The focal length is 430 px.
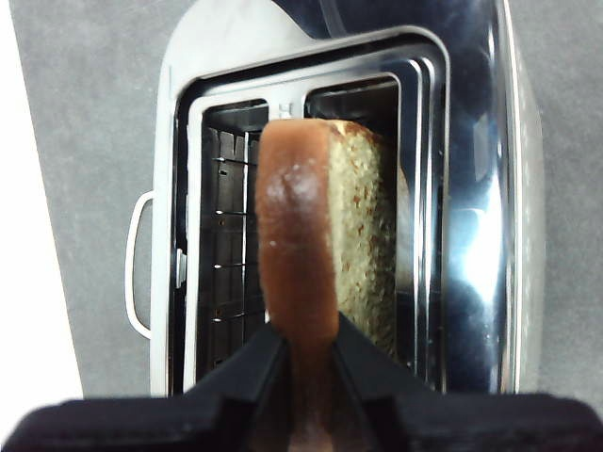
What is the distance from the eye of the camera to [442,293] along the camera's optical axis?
0.133m

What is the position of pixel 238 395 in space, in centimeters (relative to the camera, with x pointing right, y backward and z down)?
(-1.3, -7.8, 3.1)

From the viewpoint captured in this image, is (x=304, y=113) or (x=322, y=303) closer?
(x=322, y=303)

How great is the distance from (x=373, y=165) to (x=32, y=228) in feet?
1.825

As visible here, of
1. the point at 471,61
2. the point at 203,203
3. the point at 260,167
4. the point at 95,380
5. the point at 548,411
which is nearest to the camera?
the point at 548,411

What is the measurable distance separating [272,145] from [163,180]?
0.400 feet

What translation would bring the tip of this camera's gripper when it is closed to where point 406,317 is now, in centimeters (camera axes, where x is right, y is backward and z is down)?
(3.1, -1.5, 0.0)

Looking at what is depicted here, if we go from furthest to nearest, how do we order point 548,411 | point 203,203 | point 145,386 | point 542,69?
point 145,386, point 542,69, point 203,203, point 548,411

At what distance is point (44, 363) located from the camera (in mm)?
507

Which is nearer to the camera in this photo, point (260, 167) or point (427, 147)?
point (260, 167)

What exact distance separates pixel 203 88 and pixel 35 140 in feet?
1.738

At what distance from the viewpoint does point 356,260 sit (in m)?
0.140

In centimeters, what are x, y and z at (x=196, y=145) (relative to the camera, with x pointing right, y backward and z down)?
(-5.1, -19.3, -3.7)

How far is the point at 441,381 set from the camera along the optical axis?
0.435ft

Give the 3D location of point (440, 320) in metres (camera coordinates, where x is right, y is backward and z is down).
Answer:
(0.041, -0.134, 0.030)

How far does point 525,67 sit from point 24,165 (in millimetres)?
604

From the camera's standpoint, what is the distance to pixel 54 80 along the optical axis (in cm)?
57.4

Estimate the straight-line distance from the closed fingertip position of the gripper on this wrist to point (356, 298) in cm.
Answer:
2.4

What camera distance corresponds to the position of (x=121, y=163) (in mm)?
502

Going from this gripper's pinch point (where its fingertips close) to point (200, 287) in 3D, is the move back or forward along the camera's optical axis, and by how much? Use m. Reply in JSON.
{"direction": "forward", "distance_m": 0.071}

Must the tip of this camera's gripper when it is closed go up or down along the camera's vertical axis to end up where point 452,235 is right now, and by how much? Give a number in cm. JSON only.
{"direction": "up", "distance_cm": 2.7}

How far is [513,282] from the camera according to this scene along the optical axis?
131 millimetres

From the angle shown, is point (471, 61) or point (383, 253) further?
point (383, 253)

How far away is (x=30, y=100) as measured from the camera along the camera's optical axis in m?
0.605

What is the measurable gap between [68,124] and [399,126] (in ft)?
1.793

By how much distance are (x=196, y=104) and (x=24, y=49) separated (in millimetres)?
591

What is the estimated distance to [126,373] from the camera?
0.493m
